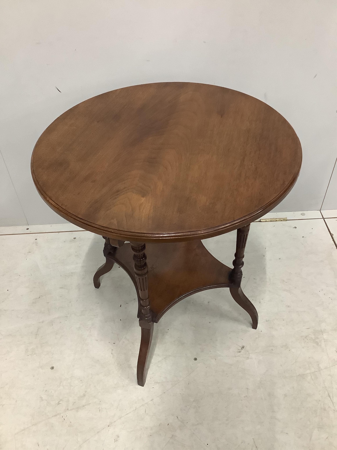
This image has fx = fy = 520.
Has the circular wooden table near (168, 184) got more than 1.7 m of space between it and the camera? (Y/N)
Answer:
N.
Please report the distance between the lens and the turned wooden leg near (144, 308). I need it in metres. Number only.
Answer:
1.32
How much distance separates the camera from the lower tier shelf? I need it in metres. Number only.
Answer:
1.46
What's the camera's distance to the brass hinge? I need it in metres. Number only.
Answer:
1.85
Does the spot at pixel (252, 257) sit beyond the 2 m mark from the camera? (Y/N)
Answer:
N.
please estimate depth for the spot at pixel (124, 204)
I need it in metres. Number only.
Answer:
1.08
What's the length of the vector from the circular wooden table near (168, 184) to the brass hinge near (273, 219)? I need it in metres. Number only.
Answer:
0.82
